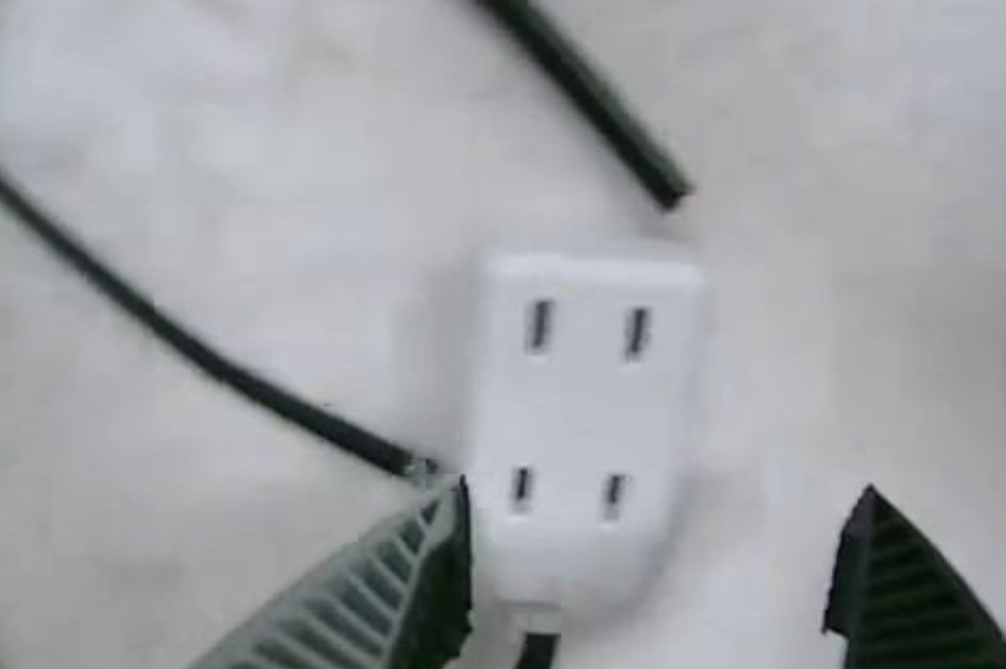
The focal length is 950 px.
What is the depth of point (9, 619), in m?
0.16
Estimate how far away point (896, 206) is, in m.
0.13
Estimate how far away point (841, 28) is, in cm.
12.3
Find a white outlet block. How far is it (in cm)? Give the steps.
Location: (581, 445)
Edges: (467, 422), (686, 442)
Span in pixels = sqrt((686 - 467)**2 + (442 - 422)**2) = 220 px
Real span ~ 3.0 cm
Distance = focal length * real span / span in pixels = 950 * 3.0 / 220 = 13.0 cm
